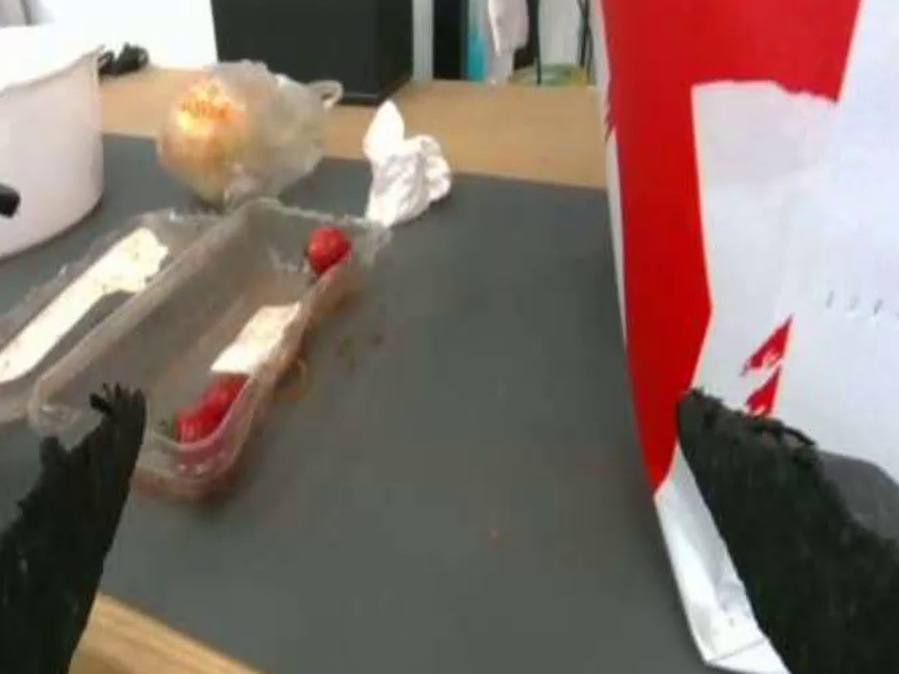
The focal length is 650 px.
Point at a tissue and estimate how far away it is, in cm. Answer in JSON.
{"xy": [411, 169], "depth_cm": 45.7}
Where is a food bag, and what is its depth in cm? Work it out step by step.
Position in the image: (241, 133)
Endpoints: (167, 117), (322, 154)
Apparent span = √((322 - 167)² + (154 - 117)²) = 159 px
Actual span ≈ 11.9 cm
Distance from the camera = focal length · actual span / apparent span = 650 · 11.9 / 159 = 48.6 cm
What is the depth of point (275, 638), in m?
0.234
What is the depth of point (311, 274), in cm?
41.5
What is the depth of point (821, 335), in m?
0.163
